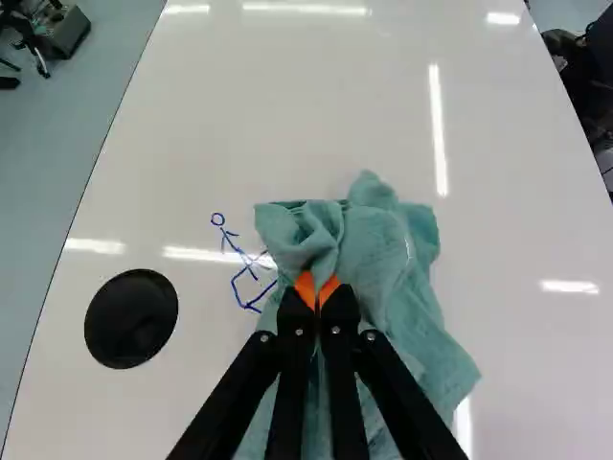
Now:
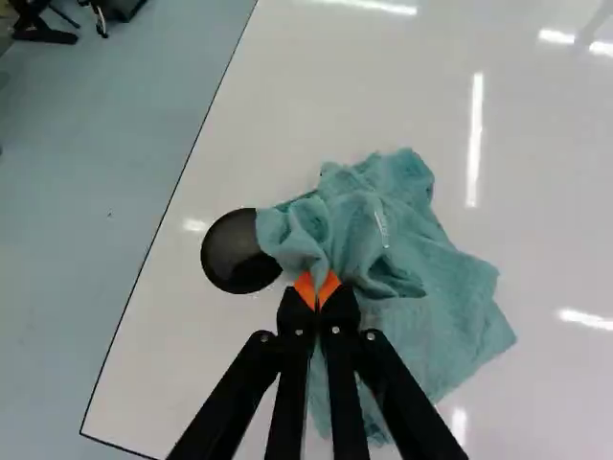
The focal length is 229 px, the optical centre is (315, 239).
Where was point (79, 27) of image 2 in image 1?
[20, 70]
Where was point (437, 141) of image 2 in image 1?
[331, 167]
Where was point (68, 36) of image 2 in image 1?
[10, 81]
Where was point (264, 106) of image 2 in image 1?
[151, 153]
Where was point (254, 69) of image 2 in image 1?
[140, 113]
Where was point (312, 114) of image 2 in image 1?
[201, 155]
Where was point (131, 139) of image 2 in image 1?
[82, 178]
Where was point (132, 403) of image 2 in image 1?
out of view
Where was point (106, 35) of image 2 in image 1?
[48, 75]
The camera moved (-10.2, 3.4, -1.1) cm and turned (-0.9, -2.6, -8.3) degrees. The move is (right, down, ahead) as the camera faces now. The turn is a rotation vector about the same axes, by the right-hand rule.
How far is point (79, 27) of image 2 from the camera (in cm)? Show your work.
Same point in image 1: (20, 70)
Lens distortion: too large to triangulate
Depth ≈ 147.4 cm
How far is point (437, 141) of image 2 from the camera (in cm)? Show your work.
Same point in image 1: (331, 167)
Lens distortion: small
Without the rotation = (331, 167) rotated by (0.9, 2.6, 8.3) degrees = (352, 167)
Disparity in x = 352 − 437 = -85 px
Pixels from centre = 352 − 315 = 37 px
Depth = (focal length × move right − pixels from centre × move ahead) ÷ disparity = (229 × (-10.2) − 37 × (-1.1)) ÷ (-85) = (-2335.8 − (-40.7)) ÷ (-85) = -2295.1 ÷ (-85) = 27.0 cm
